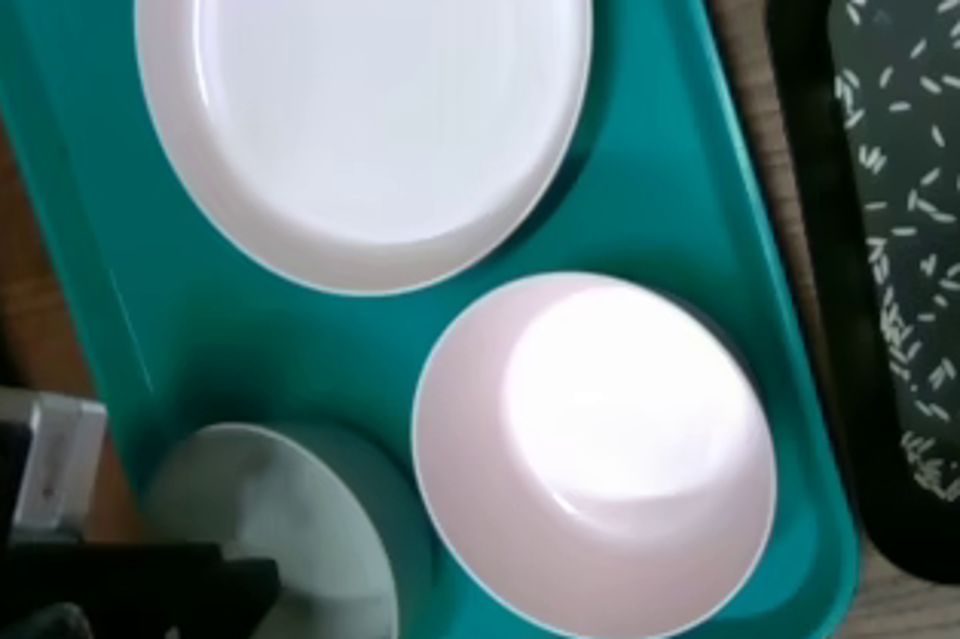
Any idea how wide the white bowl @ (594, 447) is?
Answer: 12.7 cm
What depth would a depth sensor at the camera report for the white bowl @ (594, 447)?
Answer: 34.9 cm
